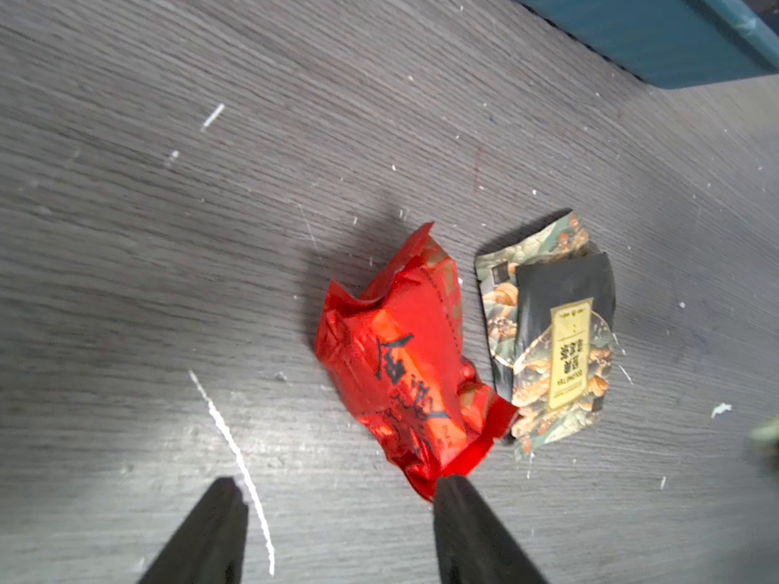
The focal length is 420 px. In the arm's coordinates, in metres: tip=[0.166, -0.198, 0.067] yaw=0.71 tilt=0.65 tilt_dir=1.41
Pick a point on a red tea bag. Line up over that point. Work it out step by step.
Red tea bag: at (390, 336)
Spot straight below the gripper: (247, 418)
Offset right in the image ~ 0.038 m
Offset up in the image ~ 0.027 m
Image right, in the arm's axes = (cos(yaw), sin(yaw)) = (cos(0.71), sin(0.71)) = (0.758, 0.652)
Image up, in the arm's axes = (-sin(yaw), cos(yaw)) = (-0.652, 0.758)
Move = offset right * image right + offset up * image up = 0.038 * (0.758, 0.652) + 0.027 * (-0.652, 0.758) = (0.011, 0.045) m
New position = tip + move = (0.166, -0.198) + (0.011, 0.045) = (0.177, -0.153) m
Distance to move = sqrt(0.011**2 + 0.045**2) = 0.046 m
Lined up before the move (within 0.02 m)? 0.046 >= 0.02, so no
